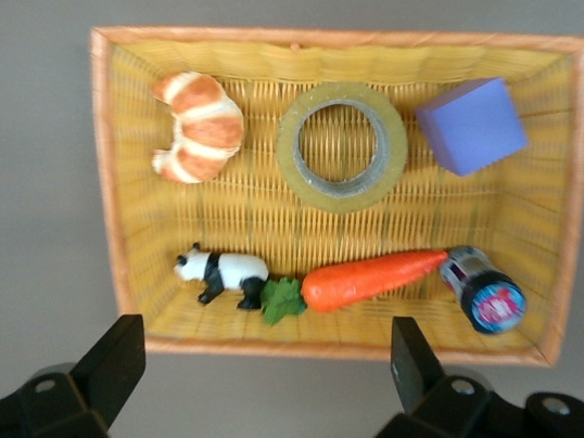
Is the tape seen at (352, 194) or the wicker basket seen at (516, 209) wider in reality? The wicker basket.
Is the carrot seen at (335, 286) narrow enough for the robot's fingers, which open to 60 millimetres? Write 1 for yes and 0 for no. 1
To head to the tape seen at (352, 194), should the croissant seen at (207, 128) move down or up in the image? Down.
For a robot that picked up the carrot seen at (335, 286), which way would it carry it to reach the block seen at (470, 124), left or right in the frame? Right.
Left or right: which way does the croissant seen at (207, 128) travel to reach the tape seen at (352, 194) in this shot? Right.
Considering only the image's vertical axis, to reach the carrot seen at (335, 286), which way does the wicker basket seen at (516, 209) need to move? Down.
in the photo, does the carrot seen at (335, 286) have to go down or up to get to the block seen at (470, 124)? Up.
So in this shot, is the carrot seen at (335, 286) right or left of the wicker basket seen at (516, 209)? Left.
